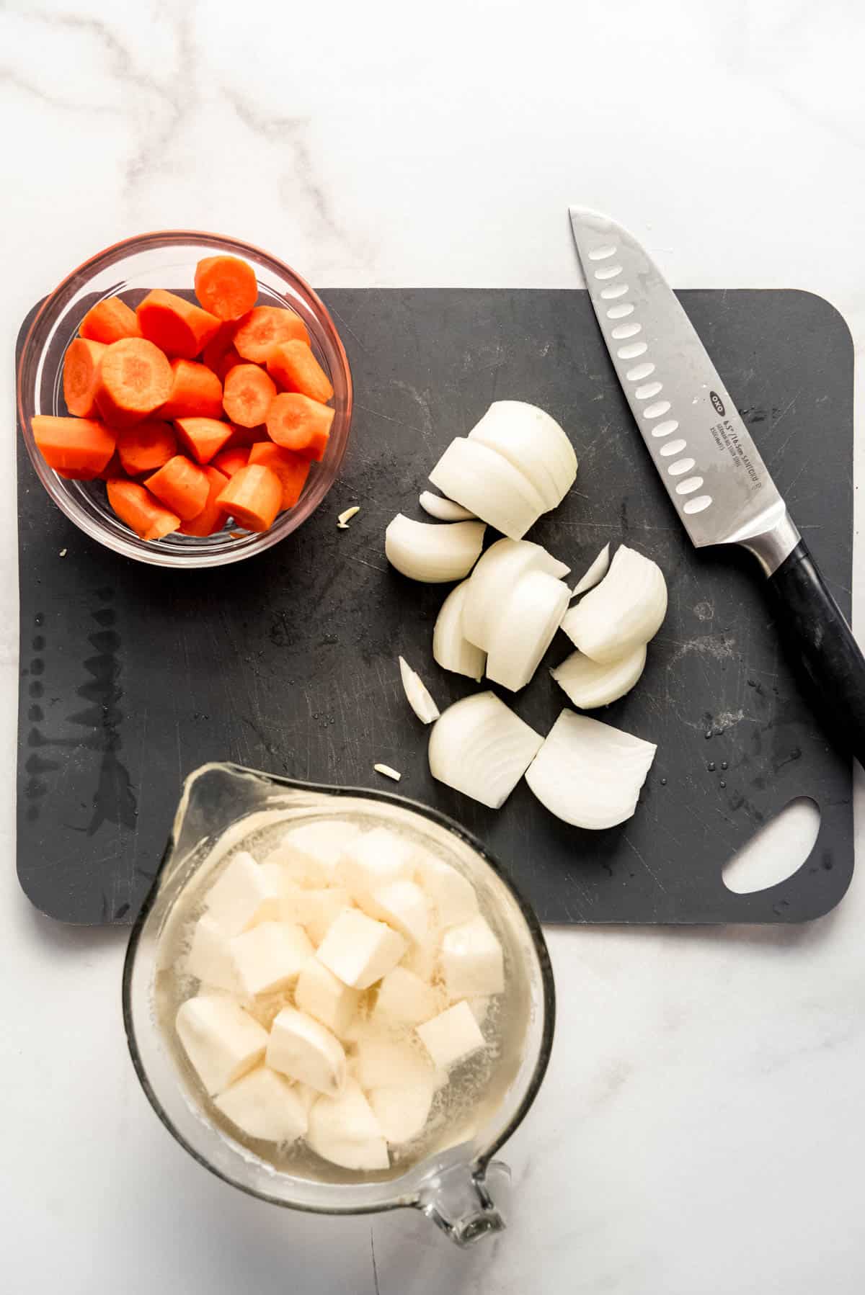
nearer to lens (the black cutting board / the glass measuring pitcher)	The glass measuring pitcher
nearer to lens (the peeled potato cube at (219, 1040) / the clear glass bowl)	The peeled potato cube
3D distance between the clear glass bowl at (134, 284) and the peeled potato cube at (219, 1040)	33.1 centimeters
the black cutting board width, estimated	37.7 centimeters
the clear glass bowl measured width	14.4 centimeters
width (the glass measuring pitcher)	15.7 centimeters
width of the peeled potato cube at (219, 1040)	3.3 centimeters
